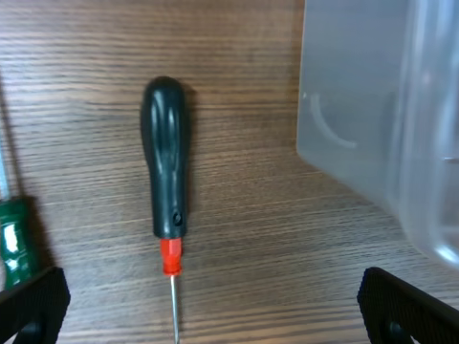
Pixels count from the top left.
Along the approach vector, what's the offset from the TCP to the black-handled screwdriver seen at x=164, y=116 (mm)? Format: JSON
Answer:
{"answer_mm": 68}
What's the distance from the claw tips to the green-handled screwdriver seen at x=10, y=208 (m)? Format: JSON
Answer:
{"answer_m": 0.109}
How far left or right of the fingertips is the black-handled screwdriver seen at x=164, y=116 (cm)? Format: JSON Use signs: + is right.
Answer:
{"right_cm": -2.2}
